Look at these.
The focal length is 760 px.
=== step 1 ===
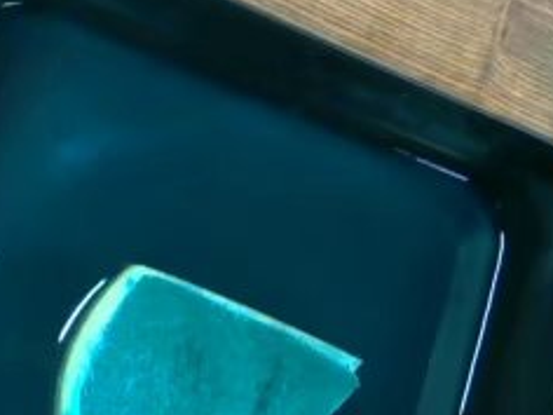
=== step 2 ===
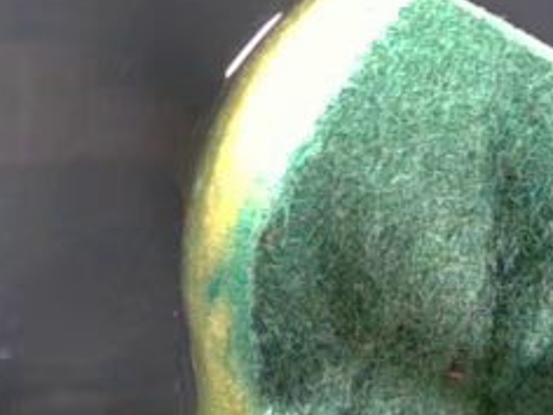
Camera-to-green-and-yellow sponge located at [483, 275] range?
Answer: 0.085 meters
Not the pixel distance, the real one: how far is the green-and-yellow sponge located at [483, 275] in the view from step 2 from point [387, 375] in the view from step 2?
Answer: 0.015 meters
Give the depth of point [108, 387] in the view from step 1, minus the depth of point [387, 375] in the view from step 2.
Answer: 0.090 meters
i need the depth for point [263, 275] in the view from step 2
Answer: 0.079 meters
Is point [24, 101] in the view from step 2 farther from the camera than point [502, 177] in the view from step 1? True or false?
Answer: False
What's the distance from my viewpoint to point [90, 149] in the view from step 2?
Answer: 0.104 meters
